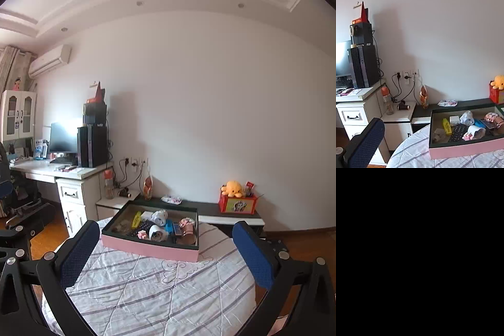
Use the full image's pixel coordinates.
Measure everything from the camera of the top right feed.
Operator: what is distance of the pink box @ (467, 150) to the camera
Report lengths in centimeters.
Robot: Depth: 38.4 cm.
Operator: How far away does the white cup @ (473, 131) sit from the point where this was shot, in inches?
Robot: About 17.0 in from the camera.
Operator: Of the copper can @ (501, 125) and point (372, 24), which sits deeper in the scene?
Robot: Point (372, 24), it's more distant.
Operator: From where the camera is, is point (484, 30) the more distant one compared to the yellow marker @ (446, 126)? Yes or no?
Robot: yes
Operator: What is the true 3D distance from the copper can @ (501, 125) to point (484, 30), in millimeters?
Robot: Estimated: 1186 mm.
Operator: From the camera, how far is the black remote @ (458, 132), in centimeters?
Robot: Maybe 48.4 cm.
